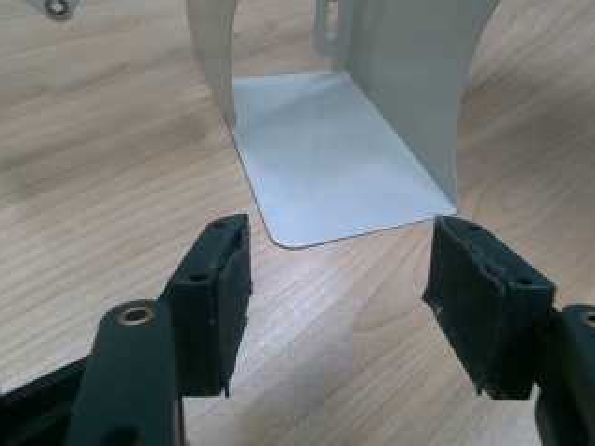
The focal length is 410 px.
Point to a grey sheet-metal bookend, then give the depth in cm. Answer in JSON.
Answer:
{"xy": [344, 147], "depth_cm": 20.9}

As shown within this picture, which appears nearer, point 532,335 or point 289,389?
point 532,335

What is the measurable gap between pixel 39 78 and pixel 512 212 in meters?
0.267

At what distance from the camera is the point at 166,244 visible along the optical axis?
158 mm

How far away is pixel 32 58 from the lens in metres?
0.252

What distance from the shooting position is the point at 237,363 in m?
0.128

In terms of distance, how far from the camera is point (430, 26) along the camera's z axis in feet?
0.597

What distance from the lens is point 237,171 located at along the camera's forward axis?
191 mm

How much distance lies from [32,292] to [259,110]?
0.143 m

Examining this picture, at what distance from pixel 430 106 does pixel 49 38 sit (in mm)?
255

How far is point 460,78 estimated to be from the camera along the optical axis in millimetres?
171

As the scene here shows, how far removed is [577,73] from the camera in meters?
0.290

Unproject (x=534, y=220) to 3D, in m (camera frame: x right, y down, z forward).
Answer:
(0.107, -0.001, 0.181)

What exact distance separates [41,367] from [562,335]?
0.136m

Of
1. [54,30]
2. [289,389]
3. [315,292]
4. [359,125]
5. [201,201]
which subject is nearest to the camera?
[289,389]

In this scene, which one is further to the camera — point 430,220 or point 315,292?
point 430,220

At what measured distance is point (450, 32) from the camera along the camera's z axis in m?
0.172

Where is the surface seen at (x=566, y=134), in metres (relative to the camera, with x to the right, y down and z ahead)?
(0.156, -0.051, 0.232)
